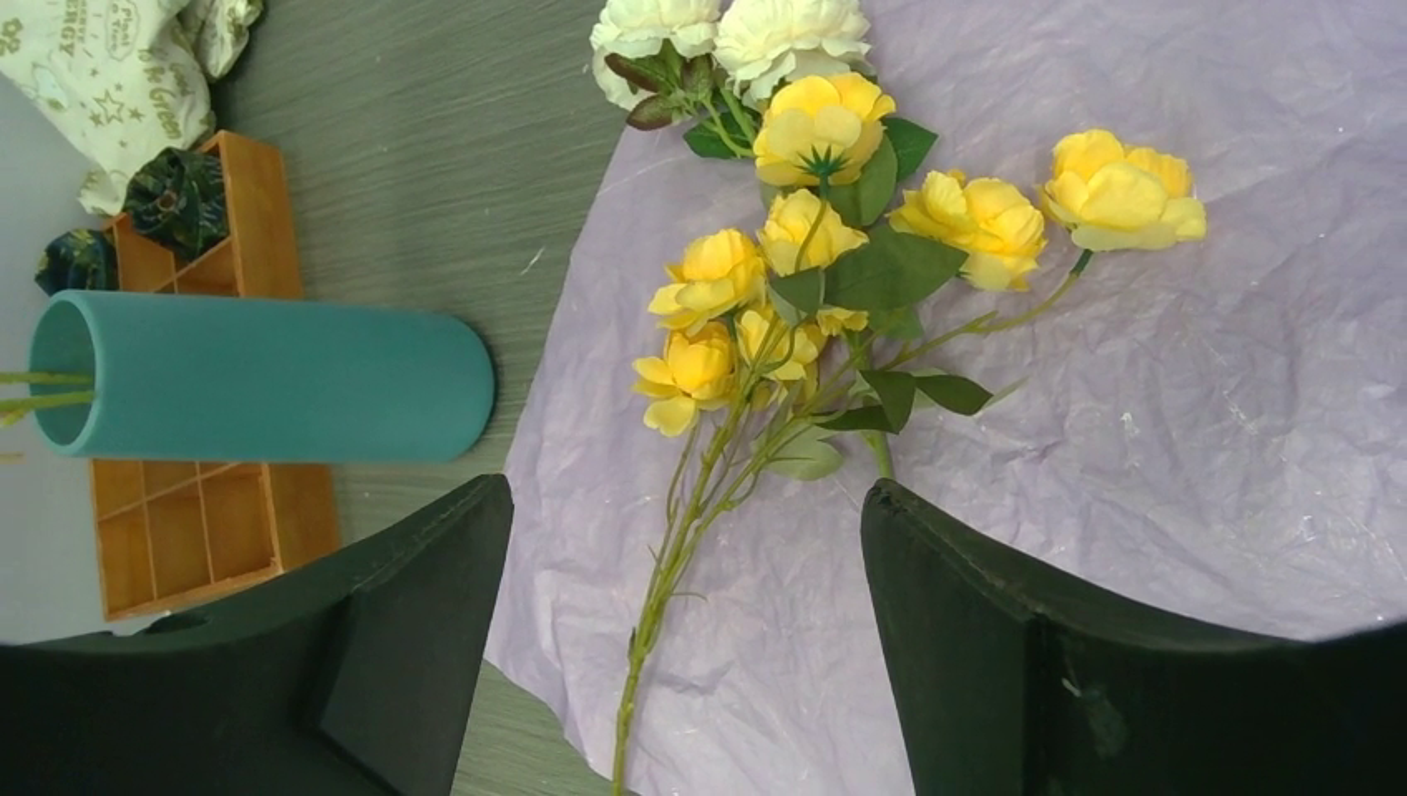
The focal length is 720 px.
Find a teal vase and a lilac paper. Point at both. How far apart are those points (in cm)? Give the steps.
Teal vase: pixel (236, 380), depth ≈ 33.0 cm
Lilac paper: pixel (1185, 465), depth ≈ 27.8 cm
Gap in the image plane ≈ 40.5 cm
Depth gap = 33.0 - 27.8 = 5.2 cm
Total distance = √(gap in the image plane² + depth gap²) = √(40.5² + 5.2²) = 40.8 cm
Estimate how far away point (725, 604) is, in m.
0.38
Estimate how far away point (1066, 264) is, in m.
0.31
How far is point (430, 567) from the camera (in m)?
0.11
